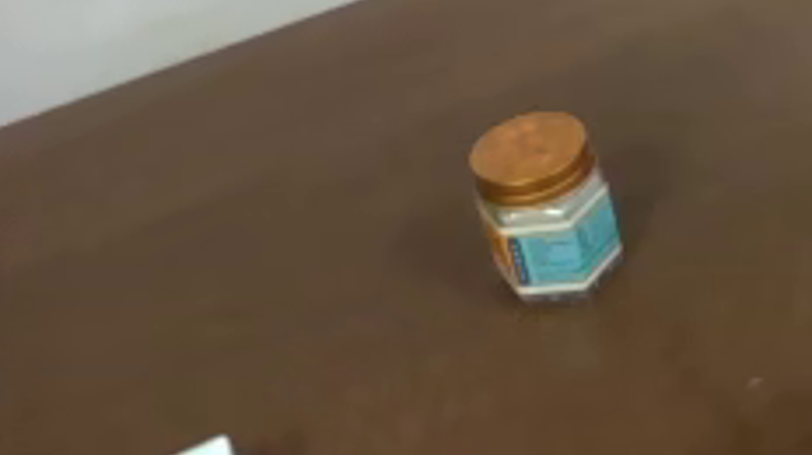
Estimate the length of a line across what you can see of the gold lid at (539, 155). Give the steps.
Actual size ~ 3.7 cm
Endpoints: (478, 179), (586, 138)
Size in pixels = sqrt((586 - 478)**2 + (179 - 138)**2) = 116 px
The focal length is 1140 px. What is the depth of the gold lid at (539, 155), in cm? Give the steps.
Depth = focal length * actual size / size in pixels = 1140 * 3.7 / 116 = 36.4 cm
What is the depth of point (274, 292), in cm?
42.5
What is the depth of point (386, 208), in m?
0.451
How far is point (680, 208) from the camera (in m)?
0.403
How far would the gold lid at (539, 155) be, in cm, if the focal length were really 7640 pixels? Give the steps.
Depth = focal length * actual size / size in pixels = 7640 * 3.7 / 116 = 243.7 cm
